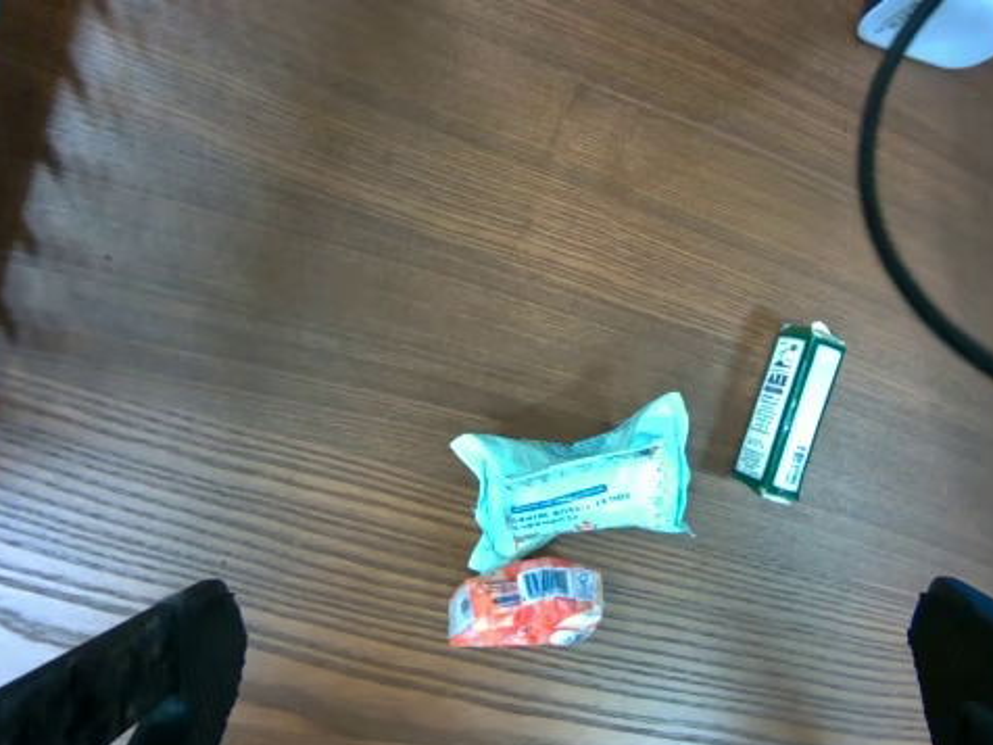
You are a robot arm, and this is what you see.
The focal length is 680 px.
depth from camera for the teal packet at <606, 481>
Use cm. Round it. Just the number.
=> 34
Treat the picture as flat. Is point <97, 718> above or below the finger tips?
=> below
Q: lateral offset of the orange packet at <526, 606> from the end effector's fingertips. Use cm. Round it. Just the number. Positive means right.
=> -3
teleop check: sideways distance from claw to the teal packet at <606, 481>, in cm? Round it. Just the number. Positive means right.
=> +1
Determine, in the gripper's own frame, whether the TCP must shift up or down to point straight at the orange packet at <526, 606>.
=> down
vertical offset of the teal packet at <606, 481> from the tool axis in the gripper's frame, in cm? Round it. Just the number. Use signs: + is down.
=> +12
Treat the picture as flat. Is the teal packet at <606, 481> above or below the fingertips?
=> above
